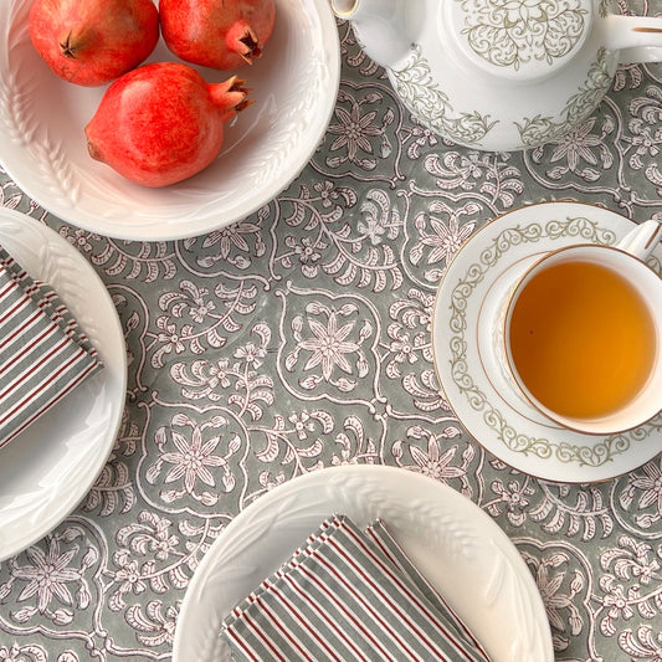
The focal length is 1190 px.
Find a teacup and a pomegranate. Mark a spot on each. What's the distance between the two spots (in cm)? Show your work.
Teacup: pixel (584, 335), depth ≈ 63.2 cm
Pomegranate: pixel (163, 122), depth ≈ 60.9 cm
Gap in the image plane ≈ 24.6 cm
Depth gap = 63.2 - 60.9 = 2.3 cm
Total distance = sqrt(gap in the image plane^2 + depth gap^2) = sqrt(24.6^2 + 2.3^2) = 24.7 cm
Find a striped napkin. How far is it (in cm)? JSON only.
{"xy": [349, 605], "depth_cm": 61.6}
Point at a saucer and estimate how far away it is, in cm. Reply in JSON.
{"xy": [485, 384], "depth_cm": 64.1}
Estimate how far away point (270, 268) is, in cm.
67.9
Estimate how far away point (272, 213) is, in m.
0.681
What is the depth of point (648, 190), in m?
0.674
